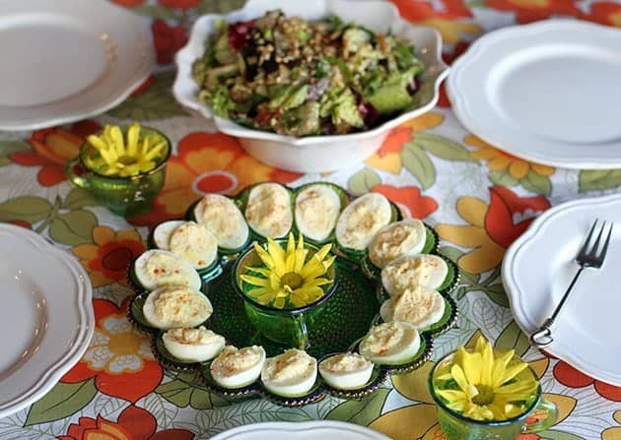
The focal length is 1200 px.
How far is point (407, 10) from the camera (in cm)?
147.8
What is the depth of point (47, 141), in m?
1.287
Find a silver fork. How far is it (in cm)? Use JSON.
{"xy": [584, 262], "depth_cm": 109.6}
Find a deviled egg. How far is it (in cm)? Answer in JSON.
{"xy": [176, 307], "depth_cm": 102.2}
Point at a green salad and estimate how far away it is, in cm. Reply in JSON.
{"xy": [307, 75], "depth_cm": 121.3}
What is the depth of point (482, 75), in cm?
131.3
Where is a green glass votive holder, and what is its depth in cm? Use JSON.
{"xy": [280, 317], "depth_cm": 101.5}
